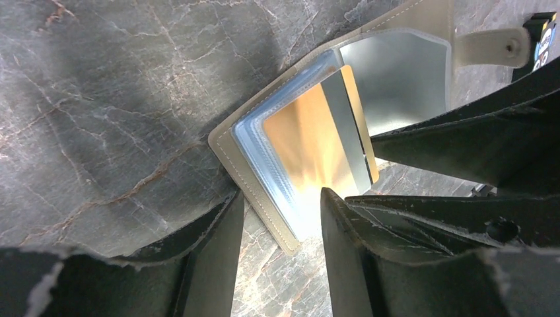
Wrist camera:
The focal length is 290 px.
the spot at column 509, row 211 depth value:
0.099 m
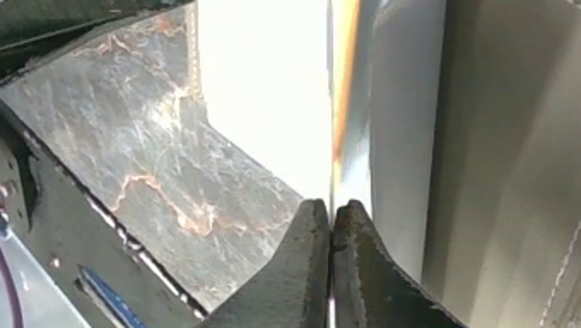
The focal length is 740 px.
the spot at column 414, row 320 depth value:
0.086 m
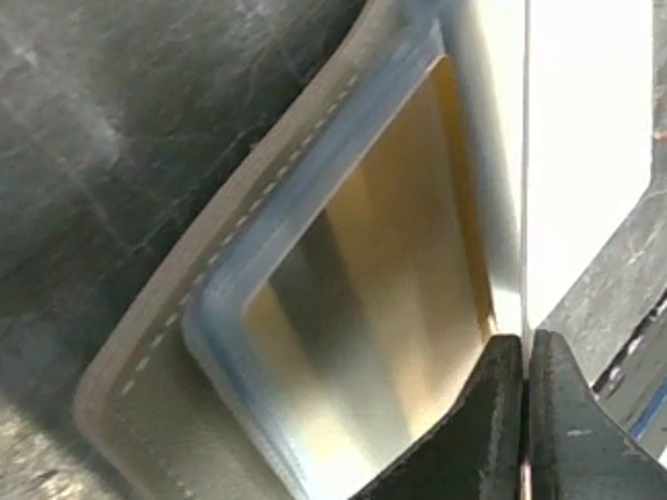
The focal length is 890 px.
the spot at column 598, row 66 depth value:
0.177 m
